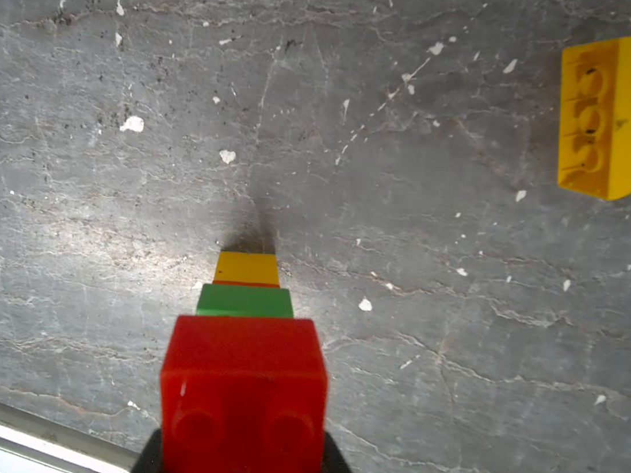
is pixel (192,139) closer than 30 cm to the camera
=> Yes.
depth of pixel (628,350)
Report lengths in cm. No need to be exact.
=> It's 27 cm away.
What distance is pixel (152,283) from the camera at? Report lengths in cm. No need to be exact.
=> Pixel (152,283) sits about 21 cm away.
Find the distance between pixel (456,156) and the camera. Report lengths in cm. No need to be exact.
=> Maybe 22 cm.
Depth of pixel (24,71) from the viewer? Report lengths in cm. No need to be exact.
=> The depth is 17 cm.
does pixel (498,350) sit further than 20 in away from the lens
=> No.
